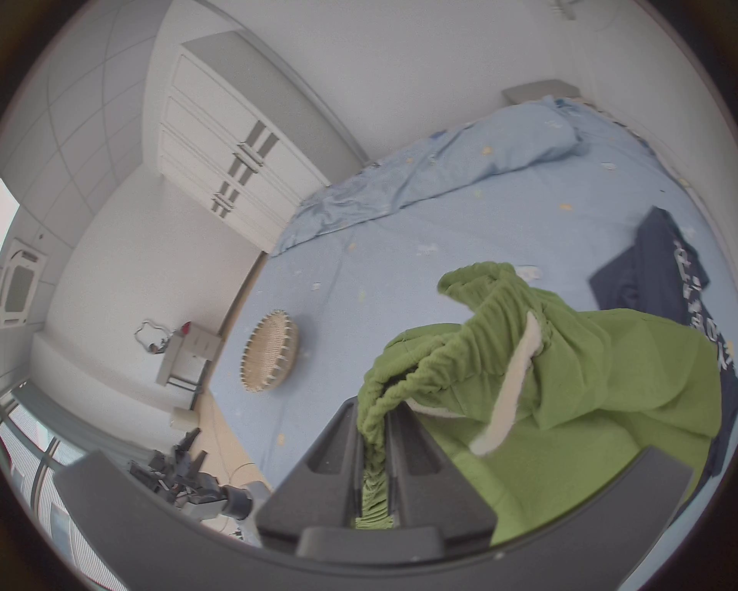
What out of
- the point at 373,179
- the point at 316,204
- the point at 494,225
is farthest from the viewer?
the point at 316,204

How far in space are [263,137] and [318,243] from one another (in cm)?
90.4

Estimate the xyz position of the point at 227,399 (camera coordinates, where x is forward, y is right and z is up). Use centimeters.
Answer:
(70.3, -61.8, -45.8)

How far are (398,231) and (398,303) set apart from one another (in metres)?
0.25

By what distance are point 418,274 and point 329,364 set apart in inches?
11.67

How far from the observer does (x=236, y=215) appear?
1.79 metres

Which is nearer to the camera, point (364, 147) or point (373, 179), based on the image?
point (373, 179)

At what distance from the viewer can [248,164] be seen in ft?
3.90

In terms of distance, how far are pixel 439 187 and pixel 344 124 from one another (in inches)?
51.86

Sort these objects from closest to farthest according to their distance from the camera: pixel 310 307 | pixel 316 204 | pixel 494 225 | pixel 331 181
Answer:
pixel 494 225 < pixel 310 307 < pixel 316 204 < pixel 331 181

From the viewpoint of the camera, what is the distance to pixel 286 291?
834 millimetres

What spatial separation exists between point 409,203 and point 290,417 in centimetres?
71.1

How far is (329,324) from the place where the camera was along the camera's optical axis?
1.752 ft

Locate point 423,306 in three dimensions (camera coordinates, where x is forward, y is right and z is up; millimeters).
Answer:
(389, 111, -20)

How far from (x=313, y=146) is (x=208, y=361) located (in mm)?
3153

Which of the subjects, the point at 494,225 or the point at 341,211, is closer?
the point at 494,225

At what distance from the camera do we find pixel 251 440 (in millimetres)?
479

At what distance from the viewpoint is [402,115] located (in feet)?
3.62

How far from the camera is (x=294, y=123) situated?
1.01 metres

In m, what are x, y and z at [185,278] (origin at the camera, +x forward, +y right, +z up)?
(2.080, -2.428, 0.229)

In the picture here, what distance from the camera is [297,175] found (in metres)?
1.24

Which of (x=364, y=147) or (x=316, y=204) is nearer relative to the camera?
(x=316, y=204)

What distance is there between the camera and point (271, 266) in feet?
3.89
